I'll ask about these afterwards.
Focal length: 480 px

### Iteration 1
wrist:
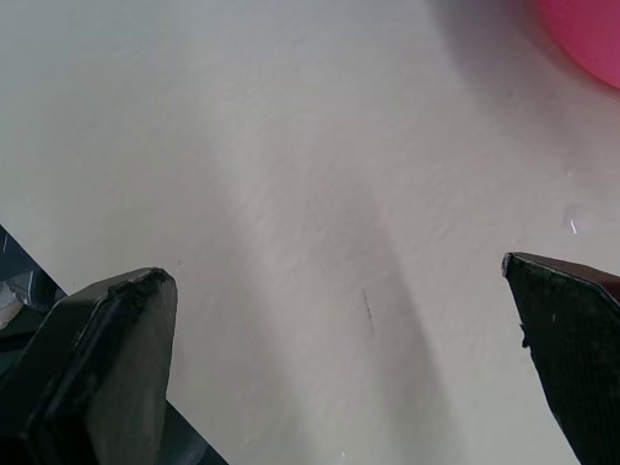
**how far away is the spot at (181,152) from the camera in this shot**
Somewhere near 16.7cm.


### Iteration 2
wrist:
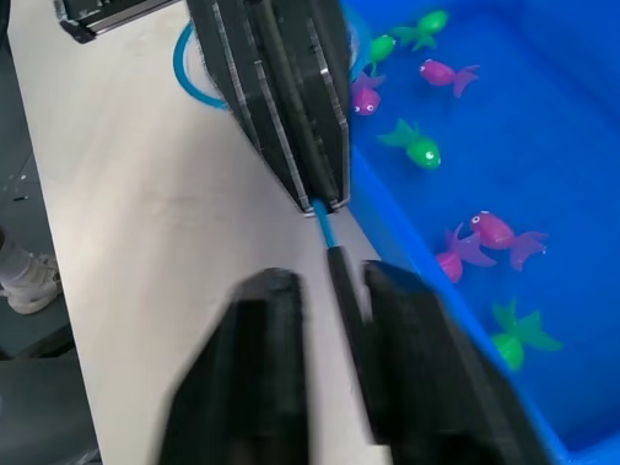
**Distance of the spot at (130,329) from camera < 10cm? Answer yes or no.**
no

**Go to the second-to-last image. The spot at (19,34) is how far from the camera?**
18.3cm or so.

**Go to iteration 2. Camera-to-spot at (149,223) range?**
32.7cm or so.


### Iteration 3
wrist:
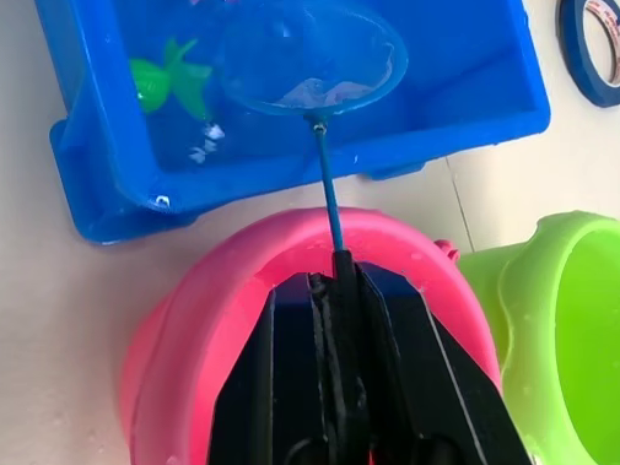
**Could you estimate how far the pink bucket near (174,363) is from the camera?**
Around 11.2cm.

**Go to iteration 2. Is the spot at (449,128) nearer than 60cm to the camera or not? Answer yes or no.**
yes

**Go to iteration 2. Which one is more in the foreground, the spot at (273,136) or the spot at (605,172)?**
It's the spot at (273,136).

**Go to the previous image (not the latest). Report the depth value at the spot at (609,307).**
23.4cm from the camera.

